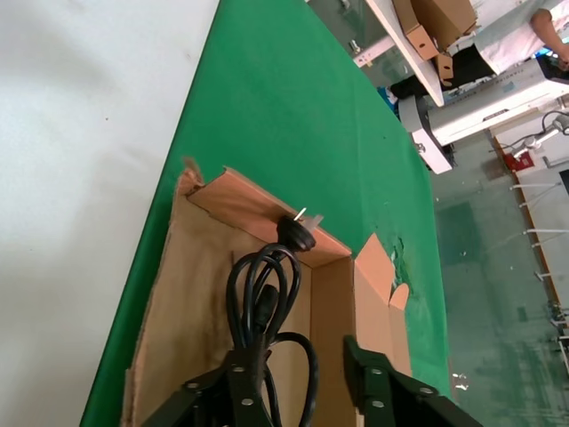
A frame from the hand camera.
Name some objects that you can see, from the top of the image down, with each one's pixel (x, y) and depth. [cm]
brown cardboard box: [446, 21]; 106.0 cm
open cardboard box: [430, 27]; 111.2 cm
brown cardboard box: [416, 34]; 108.5 cm
brown cardboard box: [444, 68]; 126.0 cm
black power cable: [268, 300]; 27.9 cm
open cardboard box: [184, 335]; 24.7 cm

